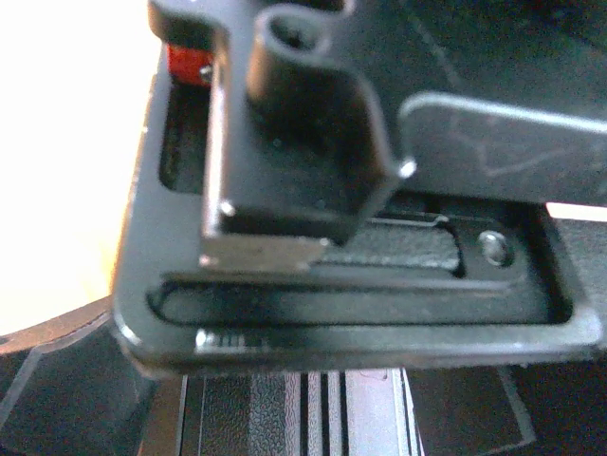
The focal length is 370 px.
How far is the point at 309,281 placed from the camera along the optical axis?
3.4cm

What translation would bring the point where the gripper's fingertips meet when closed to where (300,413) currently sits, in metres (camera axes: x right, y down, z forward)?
(0.006, 0.042, -0.030)

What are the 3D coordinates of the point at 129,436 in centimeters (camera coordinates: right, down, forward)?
(-4.9, 6.0, 10.4)

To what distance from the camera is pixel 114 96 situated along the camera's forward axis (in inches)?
6.84

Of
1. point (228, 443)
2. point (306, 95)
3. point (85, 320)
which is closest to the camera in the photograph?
point (306, 95)

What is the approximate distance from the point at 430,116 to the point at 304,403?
118 millimetres

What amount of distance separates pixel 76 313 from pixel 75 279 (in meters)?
0.05

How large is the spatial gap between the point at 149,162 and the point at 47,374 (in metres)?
0.06

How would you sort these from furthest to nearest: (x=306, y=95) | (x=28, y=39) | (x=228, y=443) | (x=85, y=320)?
(x=28, y=39) > (x=228, y=443) > (x=85, y=320) > (x=306, y=95)

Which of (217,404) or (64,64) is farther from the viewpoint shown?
(64,64)

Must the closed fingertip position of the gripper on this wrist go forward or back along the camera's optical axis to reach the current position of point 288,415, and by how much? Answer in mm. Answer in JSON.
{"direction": "back", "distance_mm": 33}

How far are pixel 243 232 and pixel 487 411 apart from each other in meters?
0.07

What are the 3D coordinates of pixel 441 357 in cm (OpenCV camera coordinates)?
(1.4, 1.3, 3.8)

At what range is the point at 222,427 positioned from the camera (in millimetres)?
116

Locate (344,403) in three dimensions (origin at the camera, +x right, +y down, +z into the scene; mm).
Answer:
(17, 68, 140)

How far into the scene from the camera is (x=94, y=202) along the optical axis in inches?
5.99

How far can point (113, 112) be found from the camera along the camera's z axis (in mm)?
171

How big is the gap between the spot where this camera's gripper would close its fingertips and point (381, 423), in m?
0.08

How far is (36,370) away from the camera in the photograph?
2.64 inches

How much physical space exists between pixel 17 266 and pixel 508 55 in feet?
0.49

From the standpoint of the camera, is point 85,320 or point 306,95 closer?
point 306,95

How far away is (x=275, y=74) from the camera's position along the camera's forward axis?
0.02 meters

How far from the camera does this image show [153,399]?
0.397 feet

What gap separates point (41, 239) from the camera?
133mm

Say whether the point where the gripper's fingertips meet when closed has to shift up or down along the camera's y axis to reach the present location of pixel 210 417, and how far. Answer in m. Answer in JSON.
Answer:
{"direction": "down", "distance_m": 0.043}
